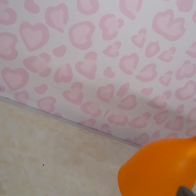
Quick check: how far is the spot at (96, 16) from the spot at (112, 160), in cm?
approx 38.4 centimetres

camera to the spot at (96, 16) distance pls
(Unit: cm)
Close to 48.2 centimetres.

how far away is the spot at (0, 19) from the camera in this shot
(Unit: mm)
It's 444 millimetres away.

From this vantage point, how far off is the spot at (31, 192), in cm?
The spot at (31, 192) sits about 41.0 centimetres away.

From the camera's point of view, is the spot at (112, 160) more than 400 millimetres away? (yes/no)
yes

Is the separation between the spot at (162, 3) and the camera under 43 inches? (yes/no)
yes

